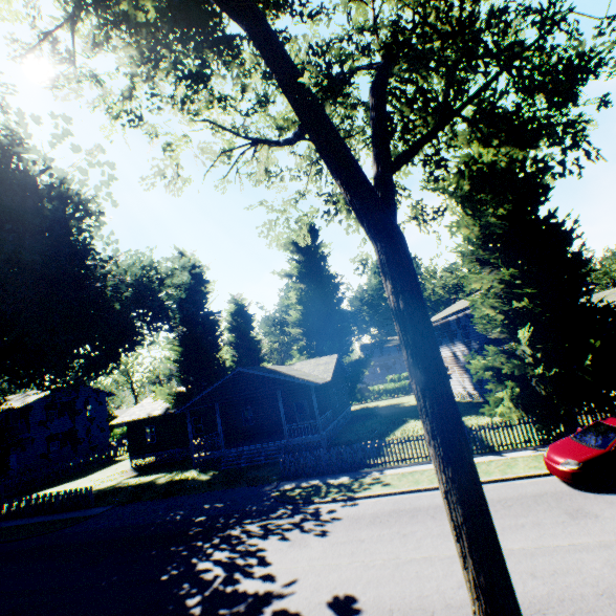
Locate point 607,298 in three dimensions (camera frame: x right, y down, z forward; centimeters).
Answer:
(1863, -57, 2049)

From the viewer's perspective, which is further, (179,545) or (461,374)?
(461,374)

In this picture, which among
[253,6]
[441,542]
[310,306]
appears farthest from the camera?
[310,306]

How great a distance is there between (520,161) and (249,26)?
409 centimetres

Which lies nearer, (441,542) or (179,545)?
(441,542)

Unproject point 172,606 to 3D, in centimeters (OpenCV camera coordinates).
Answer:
(-348, 769, 851)

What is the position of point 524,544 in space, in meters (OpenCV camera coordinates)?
(5.32, 5.82, 7.99)

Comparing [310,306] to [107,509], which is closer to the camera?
[107,509]

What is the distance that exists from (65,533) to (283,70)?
21.5 metres

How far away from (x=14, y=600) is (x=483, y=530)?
14974 millimetres

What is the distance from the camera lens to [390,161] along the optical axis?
4.75 metres

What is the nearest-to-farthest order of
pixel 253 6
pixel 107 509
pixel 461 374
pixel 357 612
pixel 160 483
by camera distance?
pixel 253 6 → pixel 357 612 → pixel 107 509 → pixel 160 483 → pixel 461 374

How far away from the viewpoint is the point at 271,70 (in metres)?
4.54

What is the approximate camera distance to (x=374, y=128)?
509 cm

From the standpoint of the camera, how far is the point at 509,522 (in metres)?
9.09

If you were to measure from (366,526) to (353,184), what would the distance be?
10.8m

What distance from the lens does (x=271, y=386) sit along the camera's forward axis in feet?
79.4

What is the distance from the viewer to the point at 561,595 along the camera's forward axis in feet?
20.4

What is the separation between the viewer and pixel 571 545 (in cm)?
758

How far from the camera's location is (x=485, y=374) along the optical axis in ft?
51.9

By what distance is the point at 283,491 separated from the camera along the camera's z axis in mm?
15400

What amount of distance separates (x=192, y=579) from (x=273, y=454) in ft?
46.6

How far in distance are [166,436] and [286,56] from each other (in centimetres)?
3338
